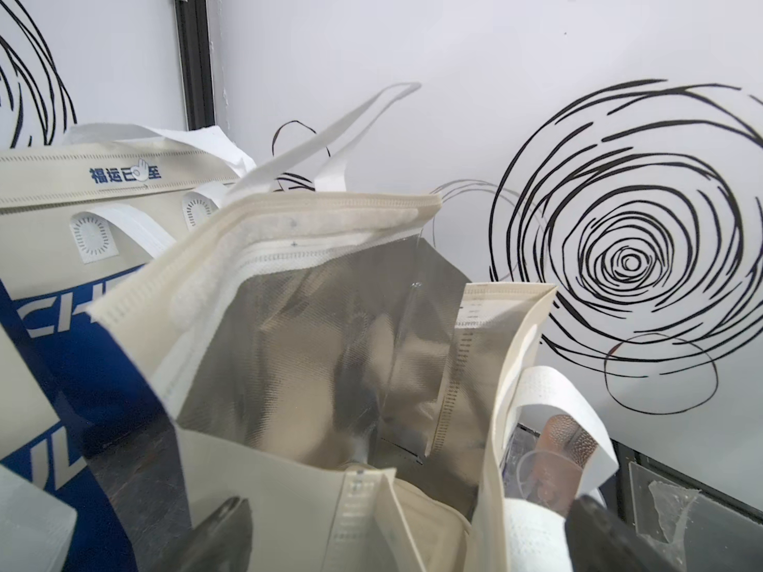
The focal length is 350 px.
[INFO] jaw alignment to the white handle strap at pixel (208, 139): left by 16 centimetres and up by 8 centimetres
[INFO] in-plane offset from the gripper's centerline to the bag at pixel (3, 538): left by 15 centimetres and down by 4 centimetres
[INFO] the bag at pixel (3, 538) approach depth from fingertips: 2 centimetres
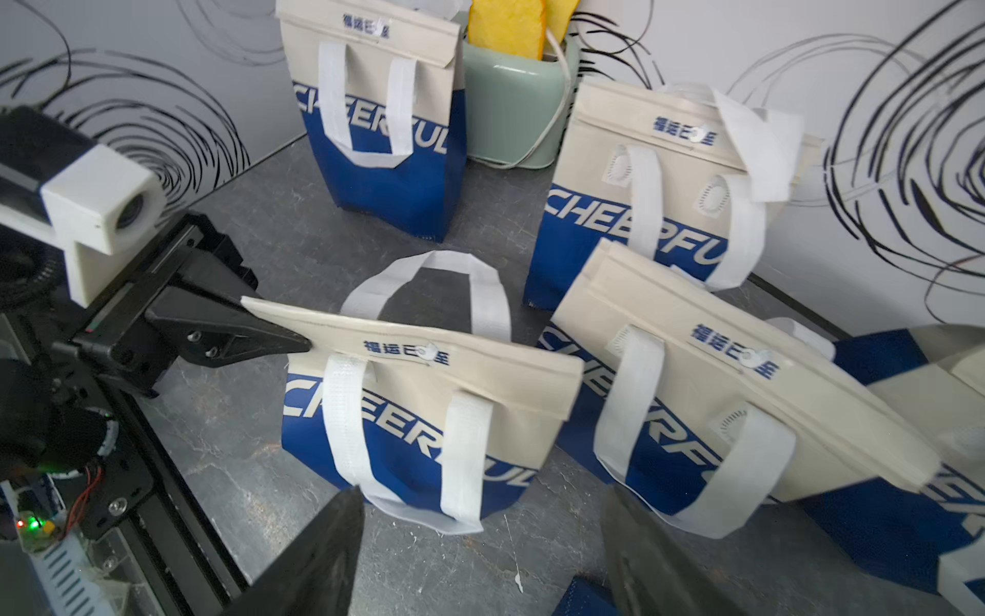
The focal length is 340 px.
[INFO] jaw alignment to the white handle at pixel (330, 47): left by 16 centimetres and up by 15 centimetres
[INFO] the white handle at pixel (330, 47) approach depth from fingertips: 36 centimetres
